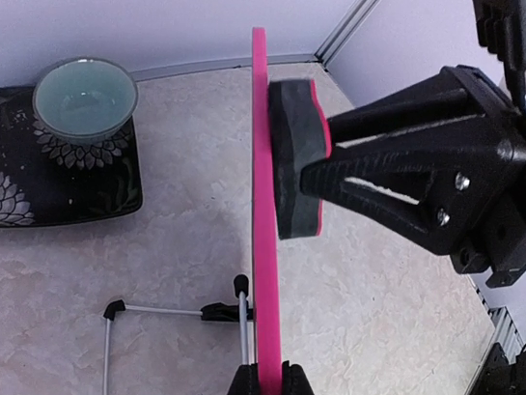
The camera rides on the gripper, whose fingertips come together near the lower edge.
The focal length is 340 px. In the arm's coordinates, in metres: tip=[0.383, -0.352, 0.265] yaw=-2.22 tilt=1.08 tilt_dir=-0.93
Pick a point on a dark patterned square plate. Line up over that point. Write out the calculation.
Dark patterned square plate: at (13, 183)
Going straight down, the gripper lands at: (150, 387)
Error right in the image ≈ -0.185 m
Error up in the image ≈ 0.179 m
Image right, in the arm's axes = (cos(yaw), sin(yaw)) = (cos(-2.22), sin(-2.22)) = (-0.605, -0.797)
Image up, in the arm's axes = (-sin(yaw), cos(yaw)) = (0.797, -0.605)
Move = error right * image right + error up * image up = -0.185 * (-0.605, -0.797) + 0.179 * (0.797, -0.605) = (0.255, 0.039) m
Goal = tip + move = (0.383, -0.352) + (0.255, 0.039) = (0.638, -0.313) m
Length of the move = sqrt(0.255^2 + 0.039^2) = 0.258 m
Lined up already (within 0.02 m)? 0.258 >= 0.02, so no
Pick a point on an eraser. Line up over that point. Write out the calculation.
Eraser: at (295, 161)
Going straight down, the gripper lands at: (150, 387)
Error right in the image ≈ 0.004 m
Error up in the image ≈ 0.072 m
Image right, in the arm's axes = (cos(yaw), sin(yaw)) = (cos(-2.22), sin(-2.22)) = (-0.605, -0.797)
Image up, in the arm's axes = (-sin(yaw), cos(yaw)) = (0.797, -0.605)
Move = error right * image right + error up * image up = 0.004 * (-0.605, -0.797) + 0.072 * (0.797, -0.605) = (0.055, -0.047) m
Goal = tip + move = (0.383, -0.352) + (0.055, -0.047) = (0.438, -0.399) m
Length of the move = sqrt(0.055^2 + (-0.047)^2) = 0.072 m
Lined up already (within 0.02 m)? 0.072 >= 0.02, so no
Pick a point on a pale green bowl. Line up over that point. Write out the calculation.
Pale green bowl: at (84, 95)
Going straight down, the gripper lands at: (150, 387)
Error right in the image ≈ -0.138 m
Error up in the image ≈ 0.297 m
Image right, in the arm's axes = (cos(yaw), sin(yaw)) = (cos(-2.22), sin(-2.22)) = (-0.605, -0.797)
Image up, in the arm's axes = (-sin(yaw), cos(yaw)) = (0.797, -0.605)
Move = error right * image right + error up * image up = -0.138 * (-0.605, -0.797) + 0.297 * (0.797, -0.605) = (0.320, -0.070) m
Goal = tip + move = (0.383, -0.352) + (0.320, -0.070) = (0.703, -0.422) m
Length of the move = sqrt(0.320^2 + (-0.070)^2) = 0.328 m
Lined up already (within 0.02 m)? 0.328 >= 0.02, so no
